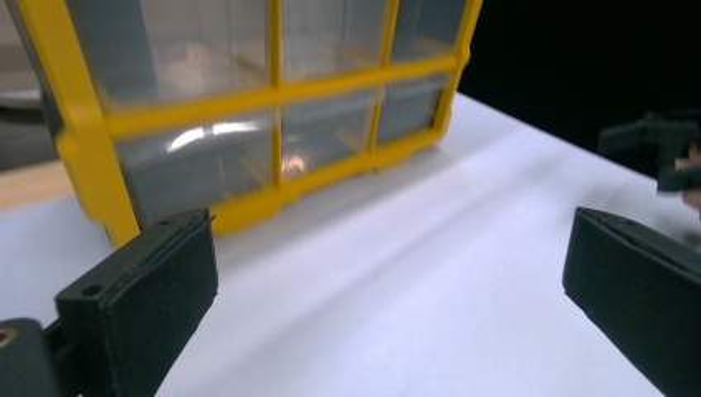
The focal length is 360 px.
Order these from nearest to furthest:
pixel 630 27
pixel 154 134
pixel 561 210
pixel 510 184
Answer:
pixel 154 134
pixel 561 210
pixel 510 184
pixel 630 27

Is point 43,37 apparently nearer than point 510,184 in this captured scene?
Yes

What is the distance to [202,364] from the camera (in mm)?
222

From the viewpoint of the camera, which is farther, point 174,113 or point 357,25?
point 357,25

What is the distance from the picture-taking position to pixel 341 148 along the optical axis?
0.37 meters

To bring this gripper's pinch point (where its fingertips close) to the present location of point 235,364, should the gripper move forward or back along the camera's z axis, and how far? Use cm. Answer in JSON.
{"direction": "forward", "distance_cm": 11.1}

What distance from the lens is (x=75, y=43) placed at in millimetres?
177

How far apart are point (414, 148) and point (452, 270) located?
7.12 inches

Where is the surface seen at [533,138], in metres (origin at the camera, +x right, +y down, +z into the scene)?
(0.283, -0.094, 0.555)

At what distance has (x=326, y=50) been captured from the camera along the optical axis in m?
0.29

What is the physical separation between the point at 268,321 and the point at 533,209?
313 millimetres

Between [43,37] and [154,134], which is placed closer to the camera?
[43,37]

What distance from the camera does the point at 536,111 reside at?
1031 mm

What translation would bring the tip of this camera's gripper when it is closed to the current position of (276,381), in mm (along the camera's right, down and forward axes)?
(-55, 105, 107)

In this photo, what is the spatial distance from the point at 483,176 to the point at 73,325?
44.7cm

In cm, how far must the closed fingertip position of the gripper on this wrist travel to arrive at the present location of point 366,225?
23.2

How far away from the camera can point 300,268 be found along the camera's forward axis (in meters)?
0.29

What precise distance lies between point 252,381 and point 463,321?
0.517ft

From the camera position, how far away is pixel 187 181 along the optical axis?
0.27m

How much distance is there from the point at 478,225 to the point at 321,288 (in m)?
0.18

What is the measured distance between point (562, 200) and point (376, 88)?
265mm

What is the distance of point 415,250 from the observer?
1.071 feet

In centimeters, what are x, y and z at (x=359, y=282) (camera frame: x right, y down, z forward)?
(0.7, 6.7, 28.9)

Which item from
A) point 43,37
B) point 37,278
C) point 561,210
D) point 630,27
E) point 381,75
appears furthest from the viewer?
point 630,27

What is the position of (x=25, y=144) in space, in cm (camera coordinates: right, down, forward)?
(-106.8, -17.8, 117.0)

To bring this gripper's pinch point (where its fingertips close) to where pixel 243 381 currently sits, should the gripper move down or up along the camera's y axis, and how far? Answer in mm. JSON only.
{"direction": "down", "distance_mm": 104}

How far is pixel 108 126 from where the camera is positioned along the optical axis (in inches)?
8.08
